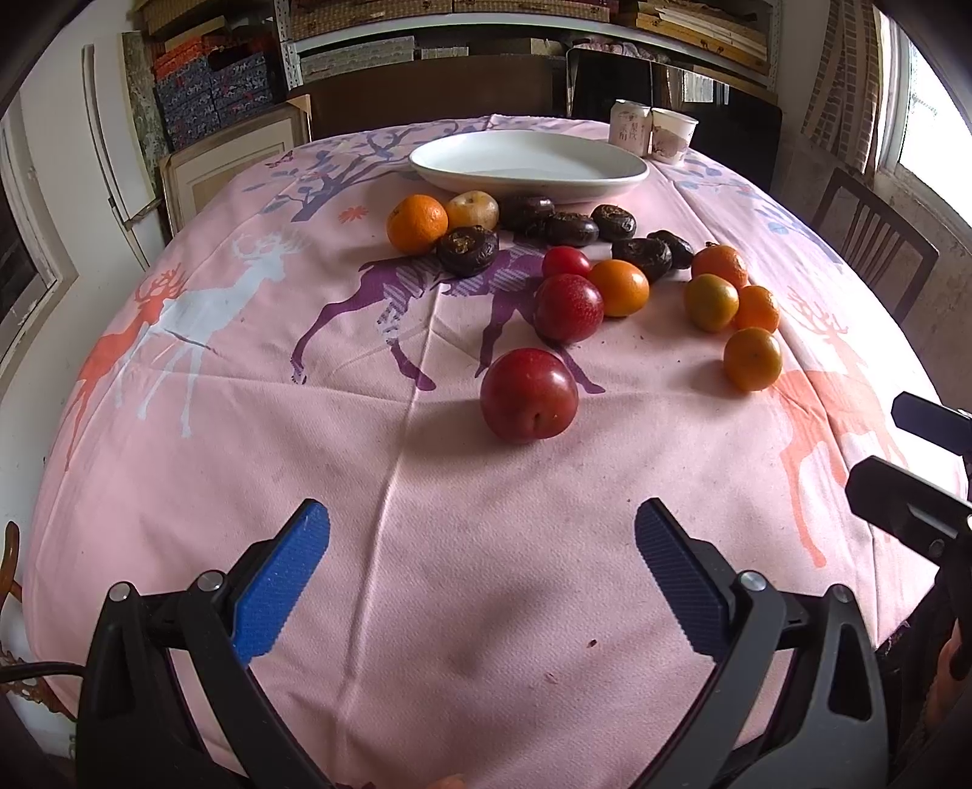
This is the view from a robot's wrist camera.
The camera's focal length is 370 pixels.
**Question:** Which edge of the image, left or right, should be trimmed inward to remove the large mandarin orange @ (720, 261) while keeping the smaller red fruit @ (568, 313)?
**Answer:** Right

**Question:** Going by the picture, should the large mandarin orange @ (720, 261) be shifted left or right to make it less off-centre?
**Answer:** Left

